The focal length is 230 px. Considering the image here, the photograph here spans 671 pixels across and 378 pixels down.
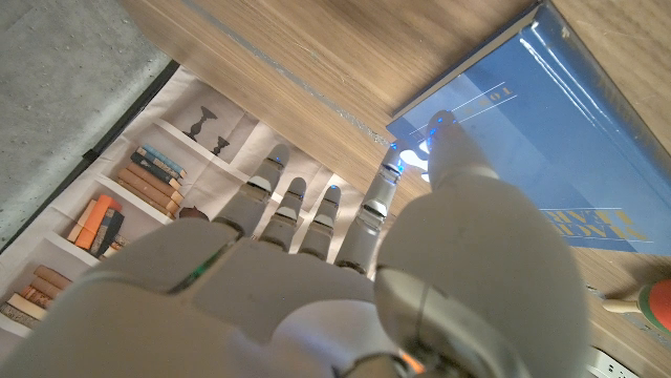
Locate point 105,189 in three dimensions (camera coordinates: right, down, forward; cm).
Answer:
(-51.5, -1.6, 51.5)

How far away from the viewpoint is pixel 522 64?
5.67 inches

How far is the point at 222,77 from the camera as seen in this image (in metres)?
0.476

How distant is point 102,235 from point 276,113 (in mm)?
449

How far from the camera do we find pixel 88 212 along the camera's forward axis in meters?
0.506

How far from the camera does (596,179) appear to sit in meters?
0.181

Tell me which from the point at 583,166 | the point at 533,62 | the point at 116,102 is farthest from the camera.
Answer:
the point at 116,102

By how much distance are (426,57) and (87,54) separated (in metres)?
0.643

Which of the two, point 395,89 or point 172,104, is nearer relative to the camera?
point 395,89

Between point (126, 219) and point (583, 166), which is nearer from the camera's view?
point (583, 166)

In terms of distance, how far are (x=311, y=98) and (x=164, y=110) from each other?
1.425 ft

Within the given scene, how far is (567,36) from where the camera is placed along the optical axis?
0.132 m

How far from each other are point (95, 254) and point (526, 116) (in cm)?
75.2

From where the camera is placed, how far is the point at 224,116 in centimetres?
57.7

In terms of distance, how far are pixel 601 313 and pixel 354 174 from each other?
50.4 cm

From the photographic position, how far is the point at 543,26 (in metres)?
0.128

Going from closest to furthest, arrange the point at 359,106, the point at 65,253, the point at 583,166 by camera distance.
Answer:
the point at 583,166, the point at 359,106, the point at 65,253

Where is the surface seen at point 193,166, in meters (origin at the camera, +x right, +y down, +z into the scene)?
(-0.344, -0.067, 0.552)

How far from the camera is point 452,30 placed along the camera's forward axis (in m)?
0.173

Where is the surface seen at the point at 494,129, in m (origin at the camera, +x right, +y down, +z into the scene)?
(0.129, -0.052, 0.195)

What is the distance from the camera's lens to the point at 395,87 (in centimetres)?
24.8

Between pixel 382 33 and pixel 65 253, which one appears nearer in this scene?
pixel 382 33

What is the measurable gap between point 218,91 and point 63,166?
363 millimetres
